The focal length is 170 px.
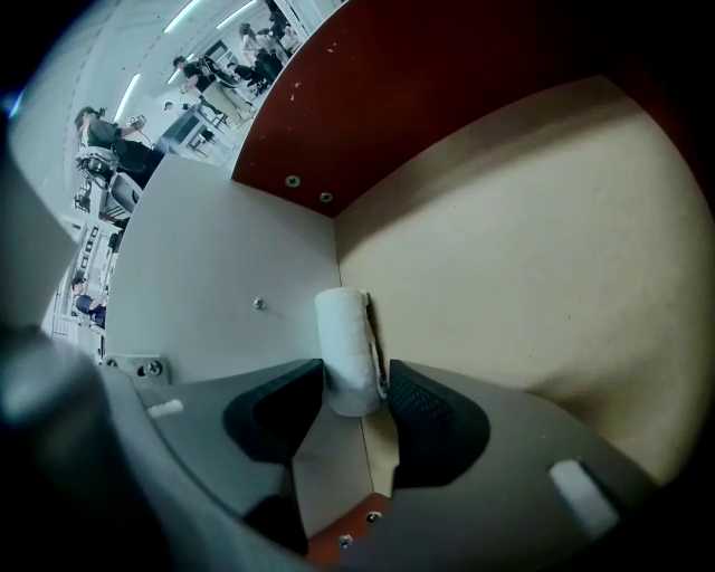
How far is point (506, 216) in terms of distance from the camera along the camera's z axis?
0.06 m

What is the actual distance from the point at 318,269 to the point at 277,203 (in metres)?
0.06

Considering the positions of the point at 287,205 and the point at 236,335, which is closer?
the point at 236,335

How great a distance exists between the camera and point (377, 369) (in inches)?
3.97

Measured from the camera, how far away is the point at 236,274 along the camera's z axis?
0.308 feet

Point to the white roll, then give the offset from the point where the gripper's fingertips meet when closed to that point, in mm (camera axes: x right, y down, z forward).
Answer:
(343,335), offset (-1, -19, -6)

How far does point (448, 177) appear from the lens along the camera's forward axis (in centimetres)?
8.6

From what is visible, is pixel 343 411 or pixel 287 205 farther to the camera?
pixel 287 205

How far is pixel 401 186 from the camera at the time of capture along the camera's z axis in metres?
0.11

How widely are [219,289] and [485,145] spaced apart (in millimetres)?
181

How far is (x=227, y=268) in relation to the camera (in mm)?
91

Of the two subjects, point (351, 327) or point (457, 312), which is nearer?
point (457, 312)

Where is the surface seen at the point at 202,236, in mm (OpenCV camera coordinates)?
(-105, -30, 89)

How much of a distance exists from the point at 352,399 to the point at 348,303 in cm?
6.2

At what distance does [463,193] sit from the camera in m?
0.08

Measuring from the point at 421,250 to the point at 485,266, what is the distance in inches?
1.44

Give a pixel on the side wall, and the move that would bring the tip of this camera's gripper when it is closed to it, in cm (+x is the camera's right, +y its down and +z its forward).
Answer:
(213, 278), offset (-8.0, -5.4, -2.2)

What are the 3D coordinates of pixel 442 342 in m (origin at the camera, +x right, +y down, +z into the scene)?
(0.045, 0.033, 0.080)

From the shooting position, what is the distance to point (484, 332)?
74 millimetres
